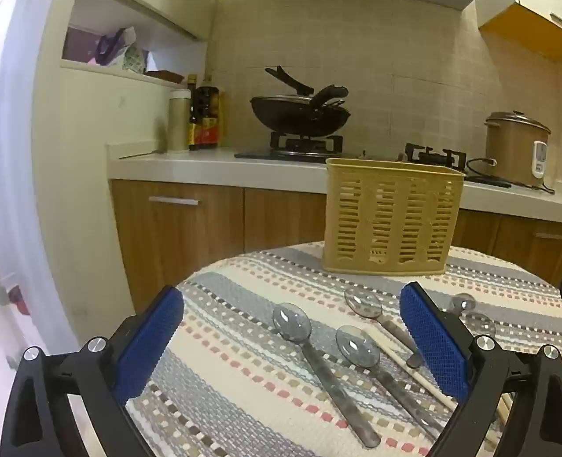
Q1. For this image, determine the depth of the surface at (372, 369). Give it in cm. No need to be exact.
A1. About 20 centimetres

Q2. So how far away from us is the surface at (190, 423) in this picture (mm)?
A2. About 151 millimetres

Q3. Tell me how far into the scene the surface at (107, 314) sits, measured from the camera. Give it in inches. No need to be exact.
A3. About 26 inches

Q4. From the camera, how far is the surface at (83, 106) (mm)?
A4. About 480 millimetres

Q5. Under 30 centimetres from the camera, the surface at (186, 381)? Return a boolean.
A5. True

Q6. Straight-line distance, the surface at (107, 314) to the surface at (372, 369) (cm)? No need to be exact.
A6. About 77 centimetres

